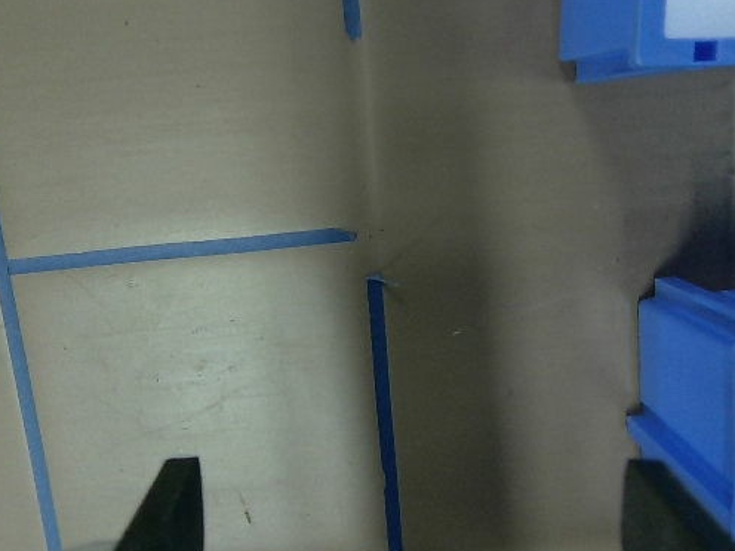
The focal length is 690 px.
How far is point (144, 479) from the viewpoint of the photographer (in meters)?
0.472

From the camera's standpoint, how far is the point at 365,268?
448 mm

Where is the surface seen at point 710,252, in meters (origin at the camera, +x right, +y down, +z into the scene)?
(0.225, -0.015, 0.459)

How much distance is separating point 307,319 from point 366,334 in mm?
41

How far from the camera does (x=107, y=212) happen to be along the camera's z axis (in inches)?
16.93

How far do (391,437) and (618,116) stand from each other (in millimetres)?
258

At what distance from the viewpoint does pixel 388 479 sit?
19.01 inches

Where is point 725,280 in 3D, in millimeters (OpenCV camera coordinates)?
(237, 3, 464)

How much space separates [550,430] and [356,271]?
175 mm

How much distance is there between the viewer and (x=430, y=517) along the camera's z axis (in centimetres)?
49.1

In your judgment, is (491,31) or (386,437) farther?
(386,437)

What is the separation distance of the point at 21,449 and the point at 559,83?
429mm

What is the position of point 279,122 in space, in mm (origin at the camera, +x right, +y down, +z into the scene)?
(-55, -96, 424)

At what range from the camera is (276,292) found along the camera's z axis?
0.448 meters

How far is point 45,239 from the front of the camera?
0.432 metres

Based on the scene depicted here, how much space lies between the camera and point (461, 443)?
480mm

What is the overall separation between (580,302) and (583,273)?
0.020m

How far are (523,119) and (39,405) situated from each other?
37.0 cm

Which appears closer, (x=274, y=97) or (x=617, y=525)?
(x=274, y=97)

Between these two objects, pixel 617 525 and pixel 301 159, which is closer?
pixel 301 159

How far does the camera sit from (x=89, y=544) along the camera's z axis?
1.579 feet
